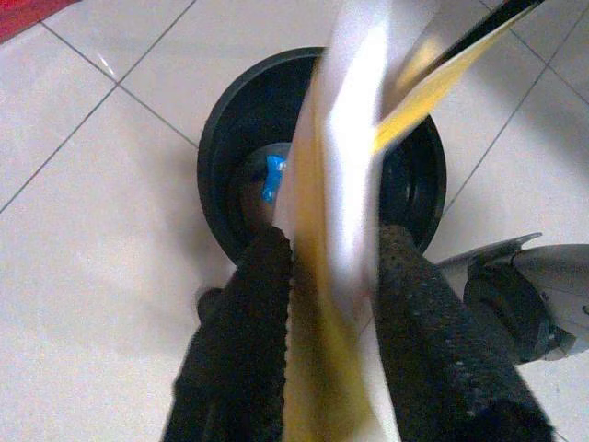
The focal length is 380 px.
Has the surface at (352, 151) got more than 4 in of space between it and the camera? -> No
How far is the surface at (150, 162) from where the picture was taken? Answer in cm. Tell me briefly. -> From the lens, the surface at (150, 162) is about 56.9 cm away.
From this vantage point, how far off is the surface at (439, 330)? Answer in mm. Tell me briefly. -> Looking through the camera, the surface at (439, 330) is about 62 mm away.
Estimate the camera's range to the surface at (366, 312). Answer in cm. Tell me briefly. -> The range from the camera to the surface at (366, 312) is 8.2 cm.
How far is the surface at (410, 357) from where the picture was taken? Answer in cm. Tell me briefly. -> From where the picture was taken, the surface at (410, 357) is about 6.5 cm away.
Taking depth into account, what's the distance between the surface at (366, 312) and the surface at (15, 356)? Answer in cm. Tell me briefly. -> The distance from the surface at (366, 312) to the surface at (15, 356) is 62.2 cm.
